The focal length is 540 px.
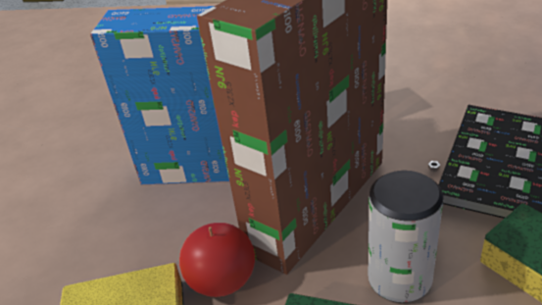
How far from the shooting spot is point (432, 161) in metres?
0.680

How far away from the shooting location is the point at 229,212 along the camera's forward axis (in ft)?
2.151

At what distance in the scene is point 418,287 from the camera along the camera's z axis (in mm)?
508

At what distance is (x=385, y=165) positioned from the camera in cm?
69.4

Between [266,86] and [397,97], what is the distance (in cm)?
43.2

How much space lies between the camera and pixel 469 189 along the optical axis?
0.618 m

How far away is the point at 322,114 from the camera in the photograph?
1.722 feet

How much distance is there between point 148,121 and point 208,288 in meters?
0.224

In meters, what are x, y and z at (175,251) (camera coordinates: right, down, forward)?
(-0.104, 0.110, 0.615)

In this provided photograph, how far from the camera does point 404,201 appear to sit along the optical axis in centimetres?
46.4

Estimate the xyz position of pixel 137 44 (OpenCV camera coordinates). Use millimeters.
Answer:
(-138, -113, 591)

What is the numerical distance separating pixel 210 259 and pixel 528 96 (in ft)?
1.812

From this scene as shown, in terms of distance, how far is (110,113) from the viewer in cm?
85.8
